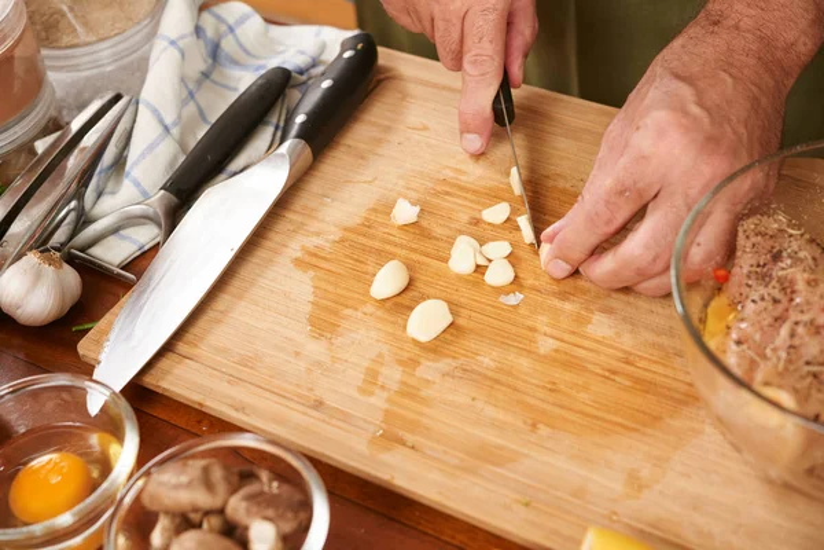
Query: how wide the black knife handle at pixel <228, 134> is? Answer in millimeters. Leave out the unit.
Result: 23
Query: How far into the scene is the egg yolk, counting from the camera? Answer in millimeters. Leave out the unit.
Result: 664
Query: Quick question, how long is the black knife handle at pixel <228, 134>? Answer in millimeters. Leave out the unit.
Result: 109
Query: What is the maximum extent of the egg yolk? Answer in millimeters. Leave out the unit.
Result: 44
